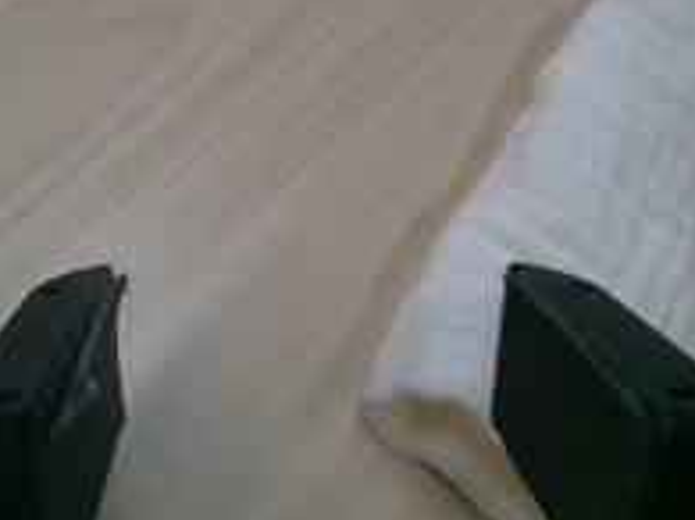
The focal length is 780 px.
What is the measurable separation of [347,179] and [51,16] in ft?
0.252

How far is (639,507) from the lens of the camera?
0.247ft

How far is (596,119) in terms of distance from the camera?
0.192 m

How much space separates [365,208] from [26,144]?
7.3cm

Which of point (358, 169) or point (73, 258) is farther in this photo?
point (358, 169)

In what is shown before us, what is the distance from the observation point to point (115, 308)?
10.0 centimetres

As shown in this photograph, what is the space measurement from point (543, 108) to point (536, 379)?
110 mm

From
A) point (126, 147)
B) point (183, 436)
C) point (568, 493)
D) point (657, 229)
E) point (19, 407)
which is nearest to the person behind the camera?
point (19, 407)

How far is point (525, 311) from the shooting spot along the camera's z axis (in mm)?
96

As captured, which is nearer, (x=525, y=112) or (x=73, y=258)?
(x=73, y=258)

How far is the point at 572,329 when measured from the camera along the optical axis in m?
0.087

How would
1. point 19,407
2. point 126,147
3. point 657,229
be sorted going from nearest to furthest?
point 19,407, point 126,147, point 657,229

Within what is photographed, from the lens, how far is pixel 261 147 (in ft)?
0.560

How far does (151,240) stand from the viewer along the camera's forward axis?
150 millimetres

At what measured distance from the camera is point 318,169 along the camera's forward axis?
173 millimetres

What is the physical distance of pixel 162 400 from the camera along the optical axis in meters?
0.135

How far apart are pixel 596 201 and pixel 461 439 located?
0.224 feet

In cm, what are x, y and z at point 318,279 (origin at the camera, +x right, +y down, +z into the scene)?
(-0.6, 0.4, 15.9)

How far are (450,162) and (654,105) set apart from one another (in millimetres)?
55

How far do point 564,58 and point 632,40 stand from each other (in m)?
0.025

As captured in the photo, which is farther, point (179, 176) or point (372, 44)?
point (372, 44)

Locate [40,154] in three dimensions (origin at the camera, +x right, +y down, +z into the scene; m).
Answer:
(-0.062, -0.021, 0.151)

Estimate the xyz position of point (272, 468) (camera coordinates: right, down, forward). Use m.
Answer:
(-0.014, 0.037, 0.136)
